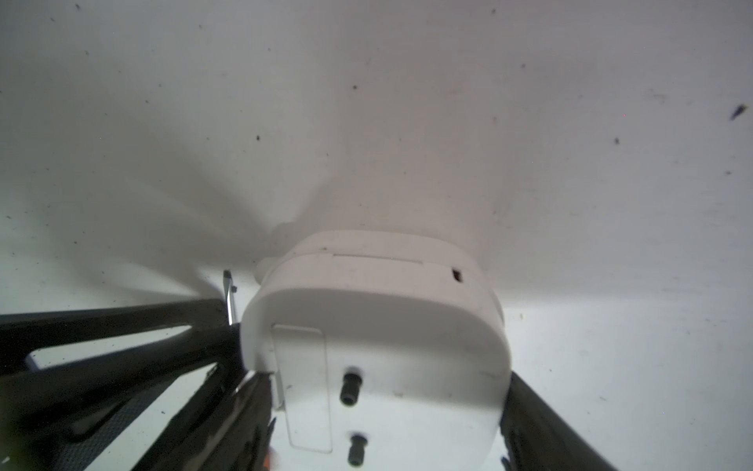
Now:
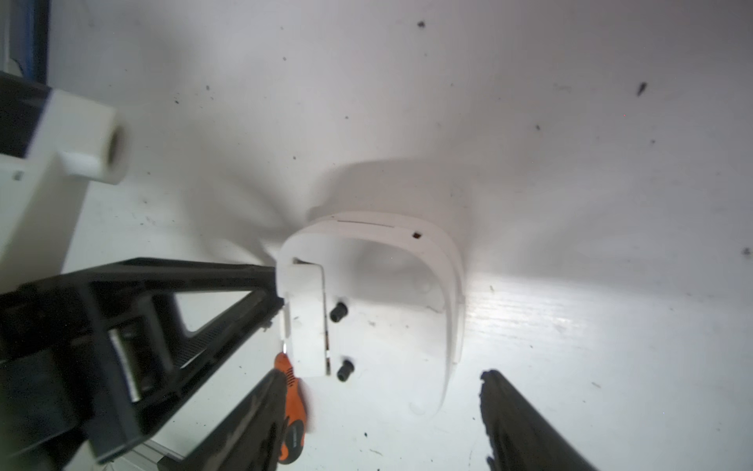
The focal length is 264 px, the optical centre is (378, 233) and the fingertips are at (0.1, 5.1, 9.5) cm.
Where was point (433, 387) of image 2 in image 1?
[475, 454]
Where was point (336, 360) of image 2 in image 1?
[340, 436]
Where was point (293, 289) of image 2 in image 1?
[276, 366]
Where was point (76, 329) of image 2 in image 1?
out of view
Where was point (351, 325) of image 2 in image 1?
[367, 397]
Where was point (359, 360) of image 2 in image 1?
[376, 434]
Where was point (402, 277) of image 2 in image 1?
[450, 340]
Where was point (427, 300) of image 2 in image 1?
[481, 365]
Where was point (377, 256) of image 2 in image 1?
[413, 315]
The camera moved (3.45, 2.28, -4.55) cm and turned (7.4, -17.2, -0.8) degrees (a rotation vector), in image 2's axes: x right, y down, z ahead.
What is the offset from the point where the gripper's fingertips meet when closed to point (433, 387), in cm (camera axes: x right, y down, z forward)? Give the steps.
Same point in image 1: (475, 454)
Lens distortion: small
Without the rotation = (475, 454) rotated by (-7.4, 17.2, 0.8) degrees = (600, 577)
Parallax in y = 577 - 387 = 190 px
Pixels from centre = 577 - 233 = 344 px
Depth = (focal length × move down - pixels from centre × move ahead) / parallax = (264 × 2.28 - 344 × (-4.55)) / 190 = (601.92 - (-1565.2)) / 190 = 2167.12 / 190 = 11.4 cm
Right of the camera ≈ 2.3 cm
Down from the camera ≈ 6.2 cm
Offset = (right, down, depth) - fingertips = (2.3, 6.2, 11.4) - (0.1, 5.1, 9.5) = (2.2, 1.1, 1.9) cm
Between the fingers? no
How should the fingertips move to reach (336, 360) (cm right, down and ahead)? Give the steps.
Same point in image 1: (340, 436)
Lens distortion: small
Without the rotation = (340, 436) rotated by (-7.4, 17.2, 0.8) degrees = (417, 497)
Parallax in y = 497 - 360 = 137 px
Pixels from centre = 497 - 233 = 264 px
Depth = (focal length × move down - pixels from centre × move ahead) / parallax = (264 × 2.28 - 264 × (-4.55)) / 137 = (601.92 - (-1201.2)) / 137 = 1803.12 / 137 = 13.2 cm
Right of the camera ≈ -2.1 cm
Down from the camera ≈ 5.8 cm
Offset = (right, down, depth) - fingertips = (-2.1, 5.8, 13.2) - (0.1, 5.1, 9.5) = (-2.2, 0.7, 3.7) cm
Between the fingers? no
